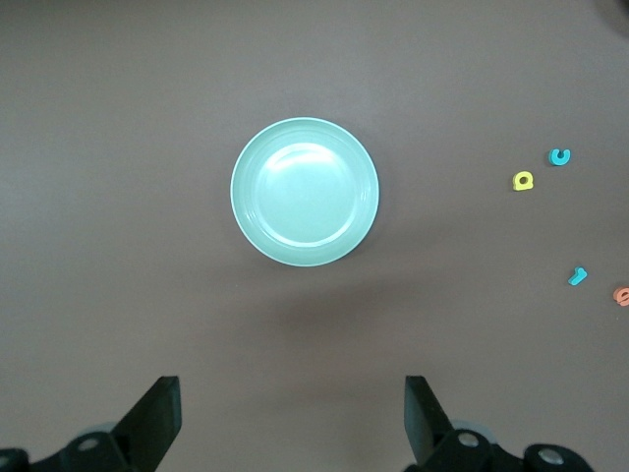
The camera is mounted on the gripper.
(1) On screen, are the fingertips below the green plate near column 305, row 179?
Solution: Yes.
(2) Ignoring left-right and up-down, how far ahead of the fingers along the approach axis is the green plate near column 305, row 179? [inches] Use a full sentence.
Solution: Along the tool axis, the green plate near column 305, row 179 sits beyond the tool tip by 14.6 in.
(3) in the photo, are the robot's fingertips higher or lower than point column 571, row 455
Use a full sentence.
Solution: In the photo, the robot's fingertips appear higher than point column 571, row 455.
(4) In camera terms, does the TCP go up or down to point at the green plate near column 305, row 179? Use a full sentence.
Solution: To line up on the green plate near column 305, row 179, the camera view shows the gripper should go up.
